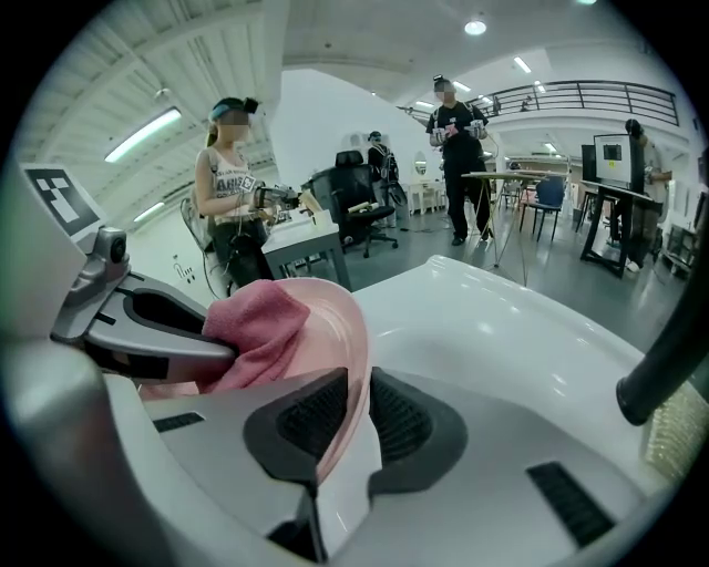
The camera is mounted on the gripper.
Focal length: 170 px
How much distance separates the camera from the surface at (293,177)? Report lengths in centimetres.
It's about 219.9 cm away.
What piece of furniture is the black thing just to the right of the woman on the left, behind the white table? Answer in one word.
Chair
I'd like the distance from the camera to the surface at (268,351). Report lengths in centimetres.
12.5 cm or so.
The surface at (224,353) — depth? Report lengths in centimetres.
It's roughly 9.9 cm from the lens.
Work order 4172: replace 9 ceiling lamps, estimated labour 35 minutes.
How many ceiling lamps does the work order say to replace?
The work order says to replace 9 ceiling lamps.
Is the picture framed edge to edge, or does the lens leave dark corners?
The lens leaves dark corners, with a rounded fisheye view in the middle.
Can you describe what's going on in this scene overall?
Gripper jaws in the foreground are holding the rim of a pink item over a glossy white surface. Behind them is a large indoor workspace with several people standing around, along with tables and chairs. A railing runs along an upper level at the back.
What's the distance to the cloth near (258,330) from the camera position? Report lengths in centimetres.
Its depth is about 12.4 cm.
